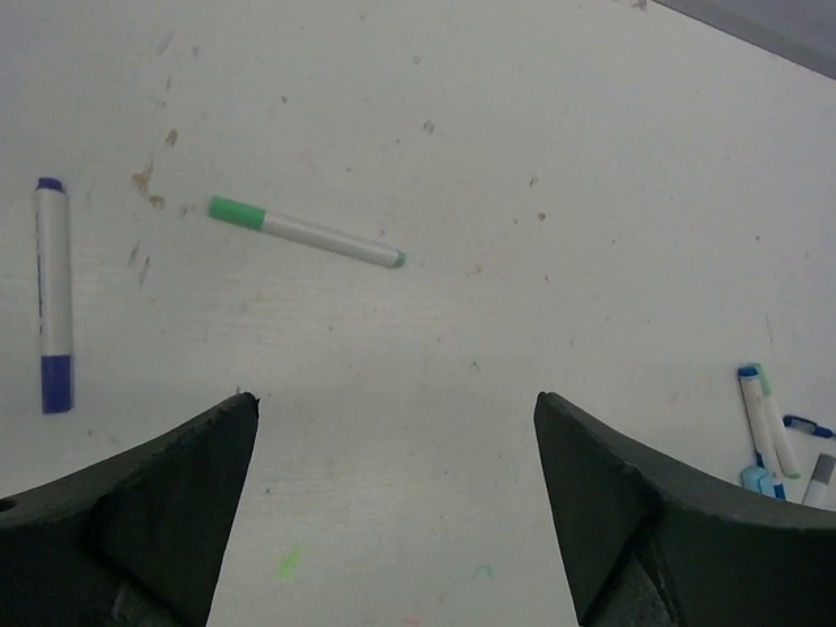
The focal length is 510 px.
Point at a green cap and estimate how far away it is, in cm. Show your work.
Location: (225, 209)
Opposite edges: (209, 205), (263, 221)
Size in pixels = √((263 - 209)² + (221 - 205)²) = 56 px
Actual size ≈ 3.1 cm
Depth = focal length · actual size / size in pixels = 510 · 3.1 / 56 = 28.2 cm
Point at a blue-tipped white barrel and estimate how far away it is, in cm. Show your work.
Location: (50, 196)
Opposite edges: (50, 177), (59, 411)
Size in pixels = √((59 - 50)² + (411 - 177)²) = 234 px
Actual size ≈ 12.2 cm
Depth = focal length · actual size / size in pixels = 510 · 12.2 / 234 = 26.6 cm
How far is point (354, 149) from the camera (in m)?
0.33
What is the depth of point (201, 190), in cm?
29.5
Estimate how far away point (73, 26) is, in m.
0.27
